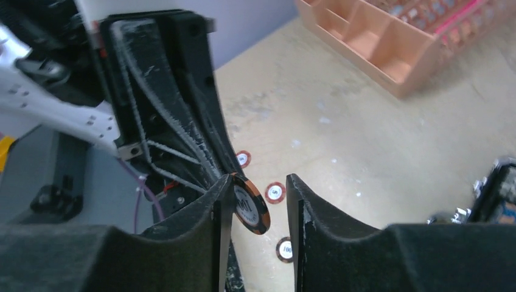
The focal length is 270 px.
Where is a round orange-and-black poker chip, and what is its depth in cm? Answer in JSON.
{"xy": [251, 211], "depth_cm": 15.3}
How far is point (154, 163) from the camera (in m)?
0.191
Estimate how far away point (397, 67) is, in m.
0.480
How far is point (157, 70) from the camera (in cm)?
15.2
